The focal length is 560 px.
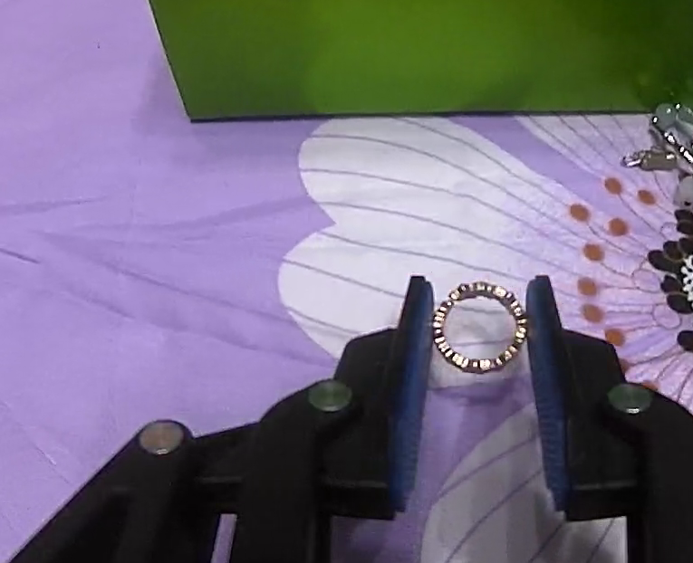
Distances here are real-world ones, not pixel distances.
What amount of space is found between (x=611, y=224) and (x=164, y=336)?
0.441ft

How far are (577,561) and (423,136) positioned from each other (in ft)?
0.438

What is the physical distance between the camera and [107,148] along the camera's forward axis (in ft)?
0.578

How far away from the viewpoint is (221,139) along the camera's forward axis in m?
0.175

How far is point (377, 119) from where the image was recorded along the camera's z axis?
17.6 cm

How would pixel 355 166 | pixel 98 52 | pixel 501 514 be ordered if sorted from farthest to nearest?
pixel 98 52
pixel 355 166
pixel 501 514

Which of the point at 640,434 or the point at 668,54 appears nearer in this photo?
the point at 640,434

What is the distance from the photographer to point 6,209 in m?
0.167

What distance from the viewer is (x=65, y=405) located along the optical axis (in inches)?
5.52

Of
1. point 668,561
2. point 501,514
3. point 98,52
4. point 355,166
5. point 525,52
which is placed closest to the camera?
point 668,561

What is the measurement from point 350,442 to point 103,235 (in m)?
0.114

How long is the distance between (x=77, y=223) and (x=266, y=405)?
3.30 inches

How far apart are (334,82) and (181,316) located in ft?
0.270

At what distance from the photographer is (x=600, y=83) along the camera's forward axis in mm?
158

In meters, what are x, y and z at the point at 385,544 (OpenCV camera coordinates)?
(0.006, 0.064, 0.123)

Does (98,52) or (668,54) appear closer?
(668,54)

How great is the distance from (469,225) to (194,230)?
8.1 cm

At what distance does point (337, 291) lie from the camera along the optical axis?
0.151 metres

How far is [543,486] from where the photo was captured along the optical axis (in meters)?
0.125

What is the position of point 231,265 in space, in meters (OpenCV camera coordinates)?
(-0.033, -0.003, 0.156)

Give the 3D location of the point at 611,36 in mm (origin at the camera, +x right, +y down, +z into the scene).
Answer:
(77, -71, 139)

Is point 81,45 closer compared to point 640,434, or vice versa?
point 640,434

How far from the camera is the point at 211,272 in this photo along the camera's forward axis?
155 millimetres
